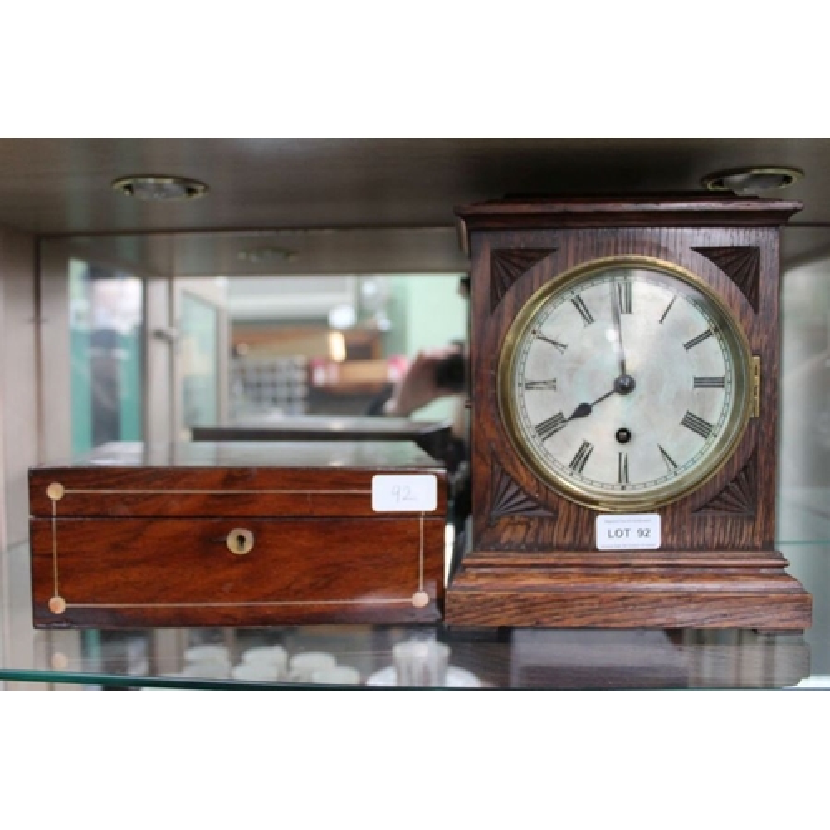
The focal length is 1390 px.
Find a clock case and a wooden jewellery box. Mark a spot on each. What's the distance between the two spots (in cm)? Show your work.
Clock case: pixel (561, 532), depth ≈ 84.8 cm
Wooden jewellery box: pixel (239, 535), depth ≈ 85.7 cm
Offset across the image ≈ 19.8 cm
Depth offset = 85.7 − 84.8 = 0.9 cm
Straight-line distance = √(offset across the image² + depth offset²) = √(19.8² + 0.9²) = 19.8 cm
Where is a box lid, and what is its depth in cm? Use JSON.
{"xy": [239, 482], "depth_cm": 85.7}
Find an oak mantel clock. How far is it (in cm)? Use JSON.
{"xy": [624, 415], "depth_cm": 84.4}
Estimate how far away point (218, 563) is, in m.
0.86
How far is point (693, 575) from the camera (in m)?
0.84
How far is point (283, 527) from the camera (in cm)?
85.8
